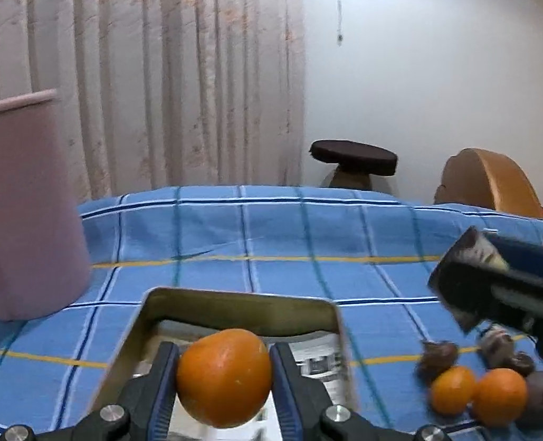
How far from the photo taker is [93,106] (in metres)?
0.934

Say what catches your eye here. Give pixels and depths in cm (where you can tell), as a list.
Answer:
- stool (352, 157): 205.7 cm
- tall pink jug (7, 210): 21.4 cm
- dark round fruit (542, 402)
- blue checked tablecloth (270, 231): 39.7 cm
- open metal tin (240, 297): 24.3 cm

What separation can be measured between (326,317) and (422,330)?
0.118 meters

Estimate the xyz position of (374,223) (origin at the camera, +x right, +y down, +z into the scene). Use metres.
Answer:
(0.136, 0.001, 0.413)

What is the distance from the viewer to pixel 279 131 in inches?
88.83

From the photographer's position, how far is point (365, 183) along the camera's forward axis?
86.61 inches

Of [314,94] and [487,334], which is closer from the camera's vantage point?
[487,334]

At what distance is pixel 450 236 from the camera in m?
0.417

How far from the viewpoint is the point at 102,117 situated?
1.017m

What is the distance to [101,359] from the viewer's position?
0.217 m

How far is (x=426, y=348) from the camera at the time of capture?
230mm

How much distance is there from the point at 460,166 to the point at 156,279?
73.23 inches

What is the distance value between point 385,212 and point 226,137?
1.391m

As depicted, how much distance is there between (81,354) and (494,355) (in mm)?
369

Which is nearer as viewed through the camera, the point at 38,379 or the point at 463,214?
the point at 38,379

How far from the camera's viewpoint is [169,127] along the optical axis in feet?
4.302

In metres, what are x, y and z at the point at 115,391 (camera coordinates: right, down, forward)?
(-0.097, 0.107, 0.166)

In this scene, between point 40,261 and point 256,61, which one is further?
point 256,61
